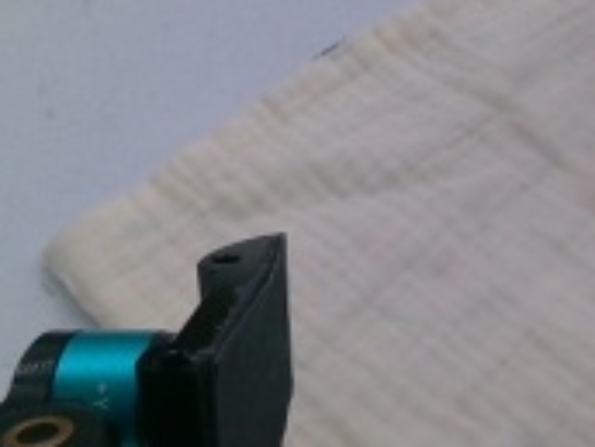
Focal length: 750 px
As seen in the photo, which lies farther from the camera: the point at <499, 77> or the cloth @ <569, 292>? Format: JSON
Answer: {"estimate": "point at <499, 77>"}
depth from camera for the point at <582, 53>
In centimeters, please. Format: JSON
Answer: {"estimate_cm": 28.8}
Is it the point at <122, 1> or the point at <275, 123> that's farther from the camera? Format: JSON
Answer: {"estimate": "point at <122, 1>"}
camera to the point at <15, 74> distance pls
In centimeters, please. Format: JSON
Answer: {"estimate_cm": 27.4}
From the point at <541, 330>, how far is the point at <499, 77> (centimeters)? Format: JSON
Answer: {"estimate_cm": 11.2}
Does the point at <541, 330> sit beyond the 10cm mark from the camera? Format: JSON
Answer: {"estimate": true}
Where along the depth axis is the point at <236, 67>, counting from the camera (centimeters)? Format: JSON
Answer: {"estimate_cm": 27.8}
